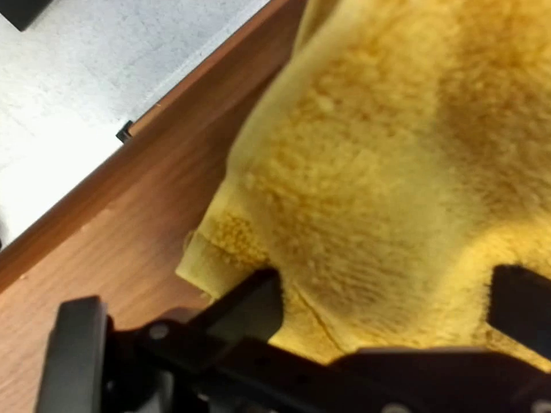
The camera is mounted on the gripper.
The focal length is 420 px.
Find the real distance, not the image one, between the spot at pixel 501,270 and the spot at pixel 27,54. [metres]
1.004 metres

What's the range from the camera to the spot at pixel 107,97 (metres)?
0.934 metres

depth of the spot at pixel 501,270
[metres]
0.132 metres

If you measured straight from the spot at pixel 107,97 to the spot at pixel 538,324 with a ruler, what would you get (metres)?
0.962 metres

